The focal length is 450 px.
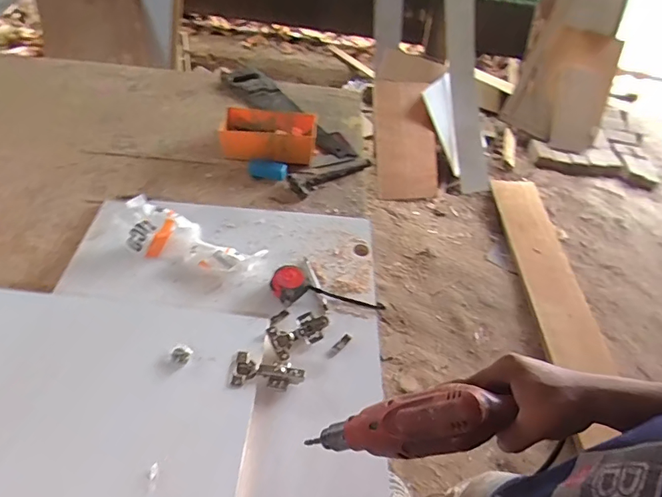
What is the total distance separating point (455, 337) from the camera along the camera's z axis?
6.367ft

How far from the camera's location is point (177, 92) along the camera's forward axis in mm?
1410

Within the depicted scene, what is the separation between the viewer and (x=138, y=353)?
72.1 cm

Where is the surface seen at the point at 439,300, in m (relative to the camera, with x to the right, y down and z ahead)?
(0.503, 0.238, 2.078)

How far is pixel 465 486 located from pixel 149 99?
4.204ft

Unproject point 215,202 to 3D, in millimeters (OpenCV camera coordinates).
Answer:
(-273, -108, 1063)

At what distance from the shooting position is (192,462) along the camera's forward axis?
2.035 feet

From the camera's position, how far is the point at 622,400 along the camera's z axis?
0.44 meters

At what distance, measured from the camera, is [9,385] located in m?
0.65

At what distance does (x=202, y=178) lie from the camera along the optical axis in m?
1.12

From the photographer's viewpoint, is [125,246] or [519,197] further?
[519,197]

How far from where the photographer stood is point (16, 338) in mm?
700

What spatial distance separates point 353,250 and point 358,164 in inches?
12.23

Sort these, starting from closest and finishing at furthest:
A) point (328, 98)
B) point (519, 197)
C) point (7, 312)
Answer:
point (7, 312) → point (328, 98) → point (519, 197)

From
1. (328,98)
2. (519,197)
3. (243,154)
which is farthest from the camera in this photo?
(519,197)

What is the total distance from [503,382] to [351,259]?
50.9 centimetres

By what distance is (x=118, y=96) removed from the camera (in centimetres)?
131.5

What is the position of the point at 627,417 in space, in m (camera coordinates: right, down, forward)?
(0.293, 0.167, 0.446)

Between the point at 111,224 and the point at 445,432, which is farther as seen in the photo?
the point at 111,224

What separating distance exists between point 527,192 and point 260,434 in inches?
94.83

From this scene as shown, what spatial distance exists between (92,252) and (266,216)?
35.2cm

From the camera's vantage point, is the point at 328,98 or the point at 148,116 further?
the point at 328,98

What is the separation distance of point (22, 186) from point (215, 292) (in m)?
0.58
